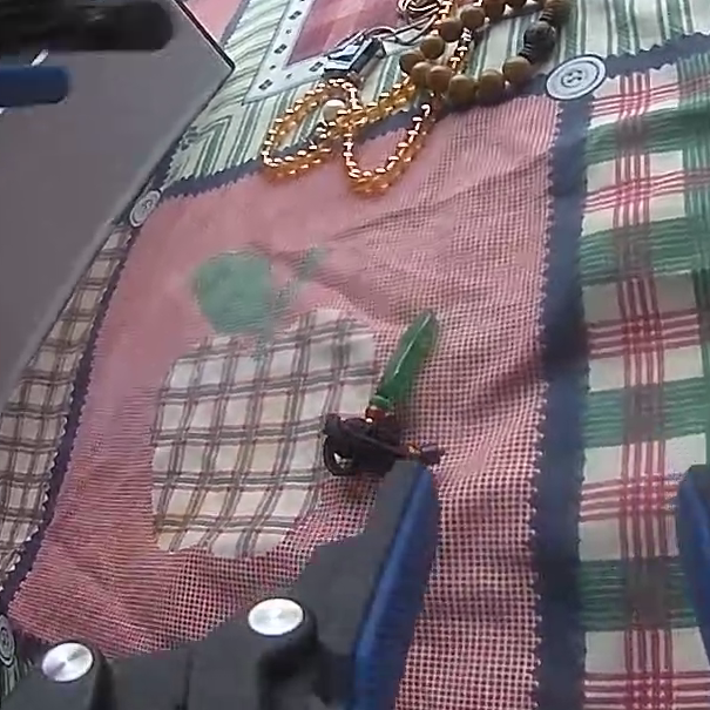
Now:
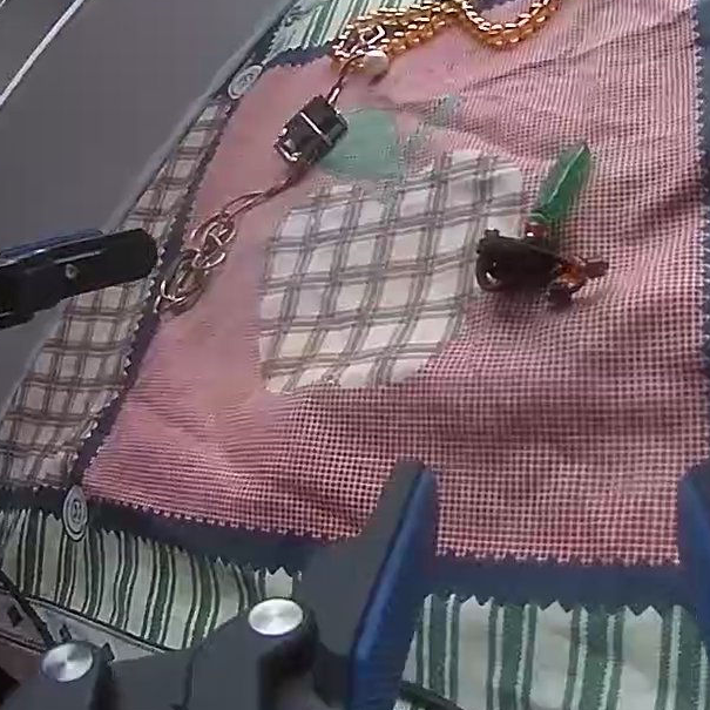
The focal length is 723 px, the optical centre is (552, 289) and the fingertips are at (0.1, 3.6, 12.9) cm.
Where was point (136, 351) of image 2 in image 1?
[52, 488]
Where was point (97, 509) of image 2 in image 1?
[22, 641]
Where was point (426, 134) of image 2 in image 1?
[295, 287]
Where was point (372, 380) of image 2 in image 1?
[239, 551]
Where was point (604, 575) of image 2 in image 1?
out of view
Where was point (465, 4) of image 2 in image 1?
[340, 139]
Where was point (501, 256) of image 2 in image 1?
[341, 444]
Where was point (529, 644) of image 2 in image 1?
out of view
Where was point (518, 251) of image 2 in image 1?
[354, 442]
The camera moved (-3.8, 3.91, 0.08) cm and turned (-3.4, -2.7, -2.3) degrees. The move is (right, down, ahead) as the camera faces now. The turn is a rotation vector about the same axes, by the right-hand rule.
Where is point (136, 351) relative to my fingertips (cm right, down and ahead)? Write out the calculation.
Same point in image 1: (52, 488)
Lens distortion: too large to triangulate
Depth ≈ 27.8 cm
Right of the camera ≈ -18.2 cm
Down from the camera ≈ 2.7 cm
From the fingertips = (right, down, depth) − fingertips = (-18.2, 2.7, 27.8) − (0.1, 3.6, 12.9) = (-18.3, -0.9, 14.9) cm
Between the fingers? no
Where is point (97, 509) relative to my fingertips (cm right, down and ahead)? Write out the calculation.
Same point in image 1: (22, 641)
Lens distortion: too large to triangulate
Depth ≈ 23.0 cm
Right of the camera ≈ -17.6 cm
Down from the camera ≈ 8.6 cm
From the fingertips = (right, down, depth) − fingertips = (-17.6, 8.6, 23.0) − (0.1, 3.6, 12.9) = (-17.7, 5.0, 10.1) cm
Between the fingers? no
